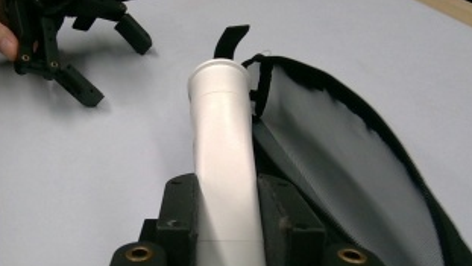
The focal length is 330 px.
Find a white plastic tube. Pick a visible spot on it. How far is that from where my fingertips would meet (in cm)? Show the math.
Where the fingertips would meet: at (219, 195), depth ≈ 11.2 cm
White plastic tube: at (231, 260), depth ≈ 8.5 cm
Forward = object depth - fingertip depth = 8.5 - 11.2 = -2.7 cm
Right of the fingertips ≈ 0.1 cm
Down from the fingertips ≈ 1.5 cm
Straight-line distance = √(forward² + right² + down²) = √((-2.7)² + 0.1² + 1.5²) = 3.1 cm
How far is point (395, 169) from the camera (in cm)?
16.4
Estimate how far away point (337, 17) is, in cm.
40.0
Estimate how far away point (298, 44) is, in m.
0.365
